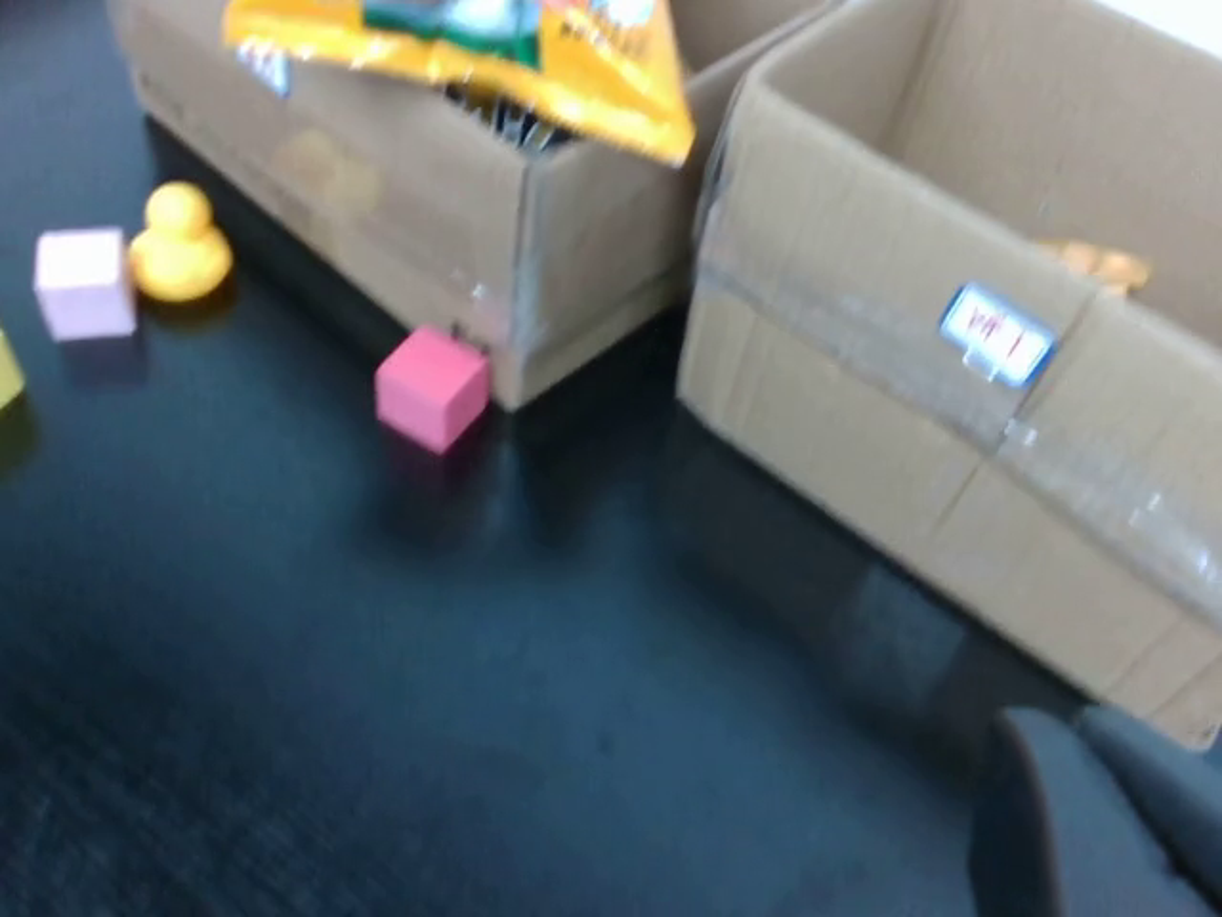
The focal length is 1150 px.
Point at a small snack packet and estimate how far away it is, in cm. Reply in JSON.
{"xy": [587, 65], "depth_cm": 42.8}
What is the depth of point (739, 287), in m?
0.487
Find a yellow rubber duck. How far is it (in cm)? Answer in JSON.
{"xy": [180, 256], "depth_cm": 56.6}
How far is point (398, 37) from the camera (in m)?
0.426
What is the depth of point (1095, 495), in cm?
42.0
